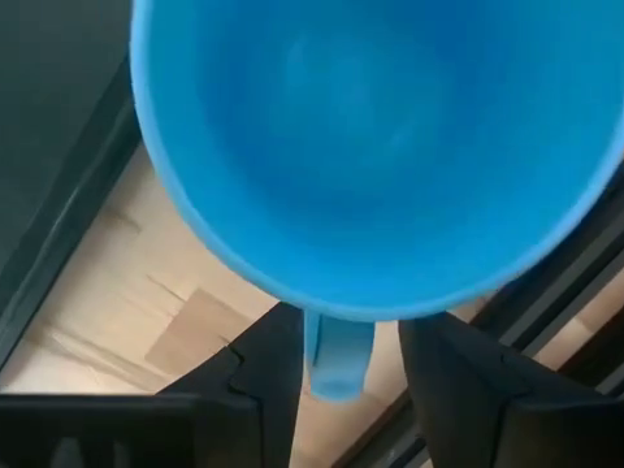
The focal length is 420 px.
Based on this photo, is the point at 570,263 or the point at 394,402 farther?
the point at 394,402

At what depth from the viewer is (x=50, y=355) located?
0.602 ft

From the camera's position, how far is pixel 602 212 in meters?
0.169

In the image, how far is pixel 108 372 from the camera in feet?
0.637

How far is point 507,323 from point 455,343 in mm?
119

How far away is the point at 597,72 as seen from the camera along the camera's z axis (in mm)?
72

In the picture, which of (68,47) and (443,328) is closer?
(443,328)

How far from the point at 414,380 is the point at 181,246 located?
121 mm

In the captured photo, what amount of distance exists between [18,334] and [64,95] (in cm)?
9.9

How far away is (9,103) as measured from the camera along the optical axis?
0.156 m

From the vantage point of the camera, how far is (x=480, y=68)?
102mm

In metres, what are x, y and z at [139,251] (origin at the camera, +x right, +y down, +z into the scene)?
(-0.072, 0.007, 0.176)

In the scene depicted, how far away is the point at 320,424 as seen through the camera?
21.3 cm

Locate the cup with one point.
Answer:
[389,144]

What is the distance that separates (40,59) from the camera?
0.152 m

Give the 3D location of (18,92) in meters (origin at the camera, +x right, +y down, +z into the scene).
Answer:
(-0.108, -0.052, 0.155)

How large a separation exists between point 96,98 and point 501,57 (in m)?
0.136

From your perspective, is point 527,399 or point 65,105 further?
point 65,105
